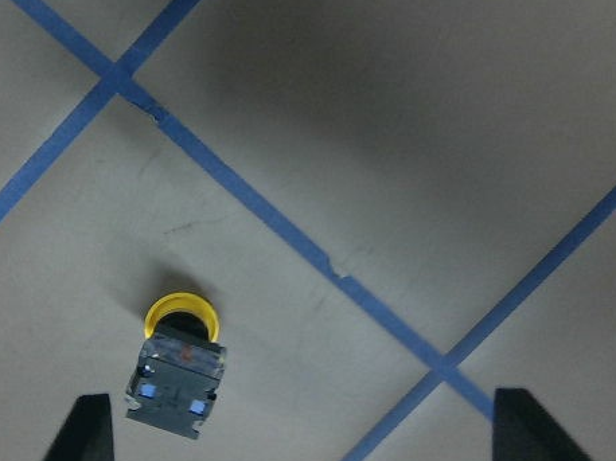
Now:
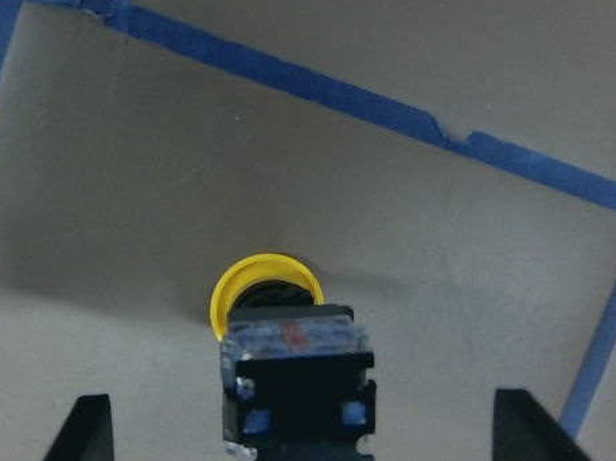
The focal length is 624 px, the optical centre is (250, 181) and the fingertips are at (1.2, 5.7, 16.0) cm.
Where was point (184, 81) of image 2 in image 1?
[189, 176]
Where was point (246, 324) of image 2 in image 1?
[163, 337]
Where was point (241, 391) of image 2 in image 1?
[145, 372]
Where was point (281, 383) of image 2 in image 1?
[168, 376]
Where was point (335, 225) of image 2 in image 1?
[243, 295]
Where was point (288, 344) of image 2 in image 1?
[179, 358]
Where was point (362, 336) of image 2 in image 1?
[220, 370]
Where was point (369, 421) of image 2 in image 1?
[204, 414]
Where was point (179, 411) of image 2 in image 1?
[104, 365]
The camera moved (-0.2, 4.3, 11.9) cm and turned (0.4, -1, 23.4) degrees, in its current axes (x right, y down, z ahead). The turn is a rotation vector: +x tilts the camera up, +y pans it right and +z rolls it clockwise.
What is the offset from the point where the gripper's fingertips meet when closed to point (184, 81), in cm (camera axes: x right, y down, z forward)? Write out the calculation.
In image 1: (189, 176)
Lens distortion: small
With the camera's turn undone = (189, 176) rotated by (-0.4, 1, -23.4) degrees = (204, 203)
Parallax in y = 203 - 81 = 122 px
Pixels from centre = 203 - 181 = 22 px
Depth = (focal length * move down - pixels from centre * move ahead) / parallax = (624 * 4.3 - 22 * 11.9) / 122 = (2683.2 - 261.8) / 122 = 2421.4 / 122 = 19.8 cm
Right of the camera = (x - centre x) * depth / focal length = (184 - 250) * 19.8 / 624 = -2.1 cm
Down from the camera = (y - centre y) * depth / focal length = (81 - 181) * 19.8 / 624 = -3.2 cm
From the fingertips = (right, down, depth) - fingertips = (-2.1, -3.2, 19.8) - (1.2, 5.7, 16.0) = (-3.3, -8.9, 3.8) cm
If I closed now, would that point be between the fingertips? no
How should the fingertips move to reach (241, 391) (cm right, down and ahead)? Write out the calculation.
In image 1: (145, 372)
Lens distortion: small
With the camera's turn undone = (145, 372) rotated by (-0.4, 1, -23.4) degrees = (241, 400)
Parallax in y = 400 - 391 = 9 px, too small to triangulate
Estimated depth: about 14.3 cm
Right of the camera = (x - centre x) * depth / focal length = (241 - 250) * 14.3 / 624 = -0.2 cm
Down from the camera = (y - centre y) * depth / focal length = (391 - 181) * 14.3 / 624 = 4.8 cm
From the fingertips = (right, down, depth) - fingertips = (-0.2, 4.8, 14.3) - (1.2, 5.7, 16.0) = (-1.4, -0.9, -1.7) cm
If I closed now, would that point be between the fingertips? maybe
